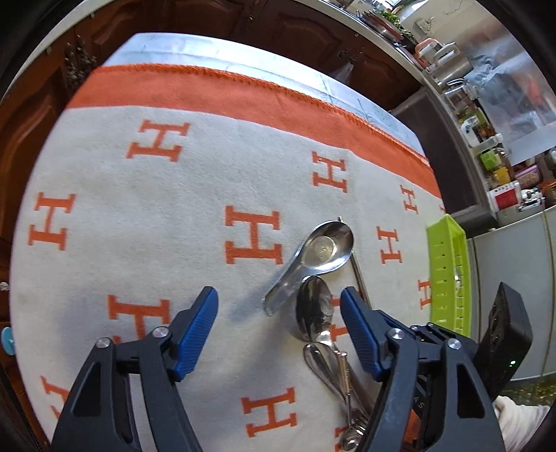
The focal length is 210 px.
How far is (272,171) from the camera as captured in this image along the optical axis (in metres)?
0.19

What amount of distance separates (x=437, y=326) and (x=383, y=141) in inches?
11.64

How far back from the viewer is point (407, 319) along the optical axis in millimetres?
225

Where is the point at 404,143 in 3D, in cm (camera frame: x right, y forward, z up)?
(27.2, 36.8, 19.9)

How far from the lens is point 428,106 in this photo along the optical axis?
2.004 ft

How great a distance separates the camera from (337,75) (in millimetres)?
634

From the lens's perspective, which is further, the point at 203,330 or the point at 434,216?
the point at 434,216

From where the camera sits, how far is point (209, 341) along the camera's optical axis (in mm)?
130

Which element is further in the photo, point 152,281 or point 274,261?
point 274,261

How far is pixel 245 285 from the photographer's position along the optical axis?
5.99 inches

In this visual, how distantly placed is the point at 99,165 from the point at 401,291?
0.34 meters

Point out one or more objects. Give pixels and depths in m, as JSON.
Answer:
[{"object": "lime green slotted utensil basket", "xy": [448, 275], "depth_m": 0.242}, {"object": "short flat-bottomed steel soup spoon", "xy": [318, 256], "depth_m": 0.181}, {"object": "smaller spoon", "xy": [325, 365], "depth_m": 0.160}, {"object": "steel tablespoon", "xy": [315, 309], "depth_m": 0.148}]

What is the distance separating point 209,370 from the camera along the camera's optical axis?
12.3 cm

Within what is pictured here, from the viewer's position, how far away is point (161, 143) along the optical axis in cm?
14.9

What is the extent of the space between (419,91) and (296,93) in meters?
0.85

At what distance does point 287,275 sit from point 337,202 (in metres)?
0.10

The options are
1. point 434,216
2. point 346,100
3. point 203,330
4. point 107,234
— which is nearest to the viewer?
point 203,330

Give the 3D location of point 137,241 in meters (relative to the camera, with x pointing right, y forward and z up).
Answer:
(-0.097, 0.125, -0.003)
